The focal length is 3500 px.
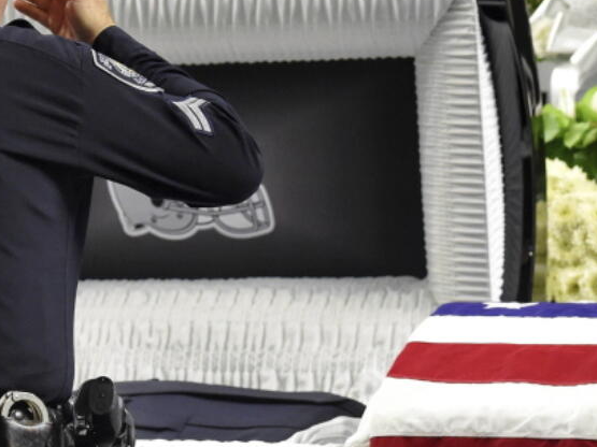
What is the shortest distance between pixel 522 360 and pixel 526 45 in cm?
111

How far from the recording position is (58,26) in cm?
362

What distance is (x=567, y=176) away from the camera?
5984 millimetres

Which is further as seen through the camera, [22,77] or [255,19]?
[255,19]

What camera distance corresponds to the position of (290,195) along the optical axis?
6009 millimetres

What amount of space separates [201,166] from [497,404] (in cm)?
70

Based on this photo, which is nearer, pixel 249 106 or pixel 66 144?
pixel 66 144

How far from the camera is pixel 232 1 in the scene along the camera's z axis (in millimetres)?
5341

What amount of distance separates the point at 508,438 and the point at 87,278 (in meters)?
2.43

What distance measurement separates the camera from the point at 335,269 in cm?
602

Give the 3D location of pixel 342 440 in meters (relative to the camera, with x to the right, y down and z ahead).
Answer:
(0.06, 0.29, 4.74)

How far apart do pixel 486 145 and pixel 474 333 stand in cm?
108

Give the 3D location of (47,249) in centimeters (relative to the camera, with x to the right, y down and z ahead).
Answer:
(-24, 2, 329)

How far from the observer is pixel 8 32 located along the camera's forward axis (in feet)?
10.8

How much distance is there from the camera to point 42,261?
3.27m

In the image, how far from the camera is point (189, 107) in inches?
132

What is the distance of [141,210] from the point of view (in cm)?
606

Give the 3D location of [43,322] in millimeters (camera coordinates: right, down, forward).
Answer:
(-238, 93, 3256)

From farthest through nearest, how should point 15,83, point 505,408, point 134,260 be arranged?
point 134,260 → point 505,408 → point 15,83

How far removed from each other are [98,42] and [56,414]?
1.42 ft

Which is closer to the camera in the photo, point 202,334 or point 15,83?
point 15,83

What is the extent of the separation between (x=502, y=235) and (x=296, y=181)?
62 cm

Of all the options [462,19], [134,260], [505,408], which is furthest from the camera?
[134,260]
